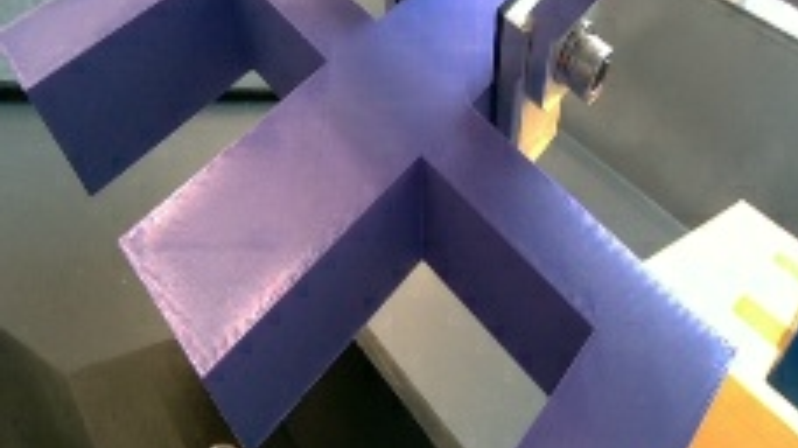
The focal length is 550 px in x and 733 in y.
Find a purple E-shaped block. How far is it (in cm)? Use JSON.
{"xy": [379, 162], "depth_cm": 11.1}
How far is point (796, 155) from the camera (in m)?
0.447
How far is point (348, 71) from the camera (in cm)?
12.3
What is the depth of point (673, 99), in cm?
50.0
